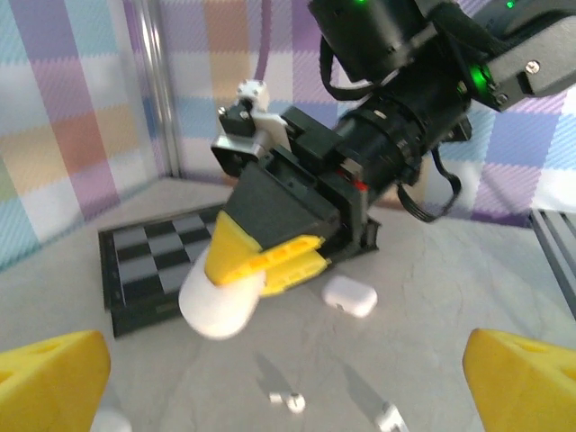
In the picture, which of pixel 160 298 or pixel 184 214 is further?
pixel 184 214

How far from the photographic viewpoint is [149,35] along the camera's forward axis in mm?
695

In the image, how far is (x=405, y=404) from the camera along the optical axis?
30.1 centimetres

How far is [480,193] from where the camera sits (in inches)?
24.92

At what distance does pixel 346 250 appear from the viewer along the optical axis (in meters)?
0.227

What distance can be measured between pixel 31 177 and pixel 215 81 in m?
0.379

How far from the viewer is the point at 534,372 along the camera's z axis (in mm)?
67

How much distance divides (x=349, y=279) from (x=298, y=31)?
447 mm

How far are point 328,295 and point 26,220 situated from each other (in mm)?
472

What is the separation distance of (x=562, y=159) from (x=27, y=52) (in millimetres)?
839

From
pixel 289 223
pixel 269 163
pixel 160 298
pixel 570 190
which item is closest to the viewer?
pixel 289 223

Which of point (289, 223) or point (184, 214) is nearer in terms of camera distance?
point (289, 223)

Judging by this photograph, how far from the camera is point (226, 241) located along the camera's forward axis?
0.629 ft

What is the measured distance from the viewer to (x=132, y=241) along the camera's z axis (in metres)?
0.469

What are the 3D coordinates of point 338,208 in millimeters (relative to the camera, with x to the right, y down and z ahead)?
(31, -5, 198)

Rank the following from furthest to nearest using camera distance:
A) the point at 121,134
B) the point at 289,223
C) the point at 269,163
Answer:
the point at 121,134
the point at 269,163
the point at 289,223

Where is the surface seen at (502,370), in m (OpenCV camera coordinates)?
(0.048, 0.034, 0.076)

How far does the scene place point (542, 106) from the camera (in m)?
0.545

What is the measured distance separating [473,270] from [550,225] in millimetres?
210

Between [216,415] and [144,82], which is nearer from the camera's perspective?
[216,415]

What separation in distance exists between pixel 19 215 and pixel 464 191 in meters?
0.739

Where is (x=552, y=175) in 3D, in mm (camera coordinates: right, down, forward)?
(447, -68, 580)

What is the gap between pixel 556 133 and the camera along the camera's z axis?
21.80 inches
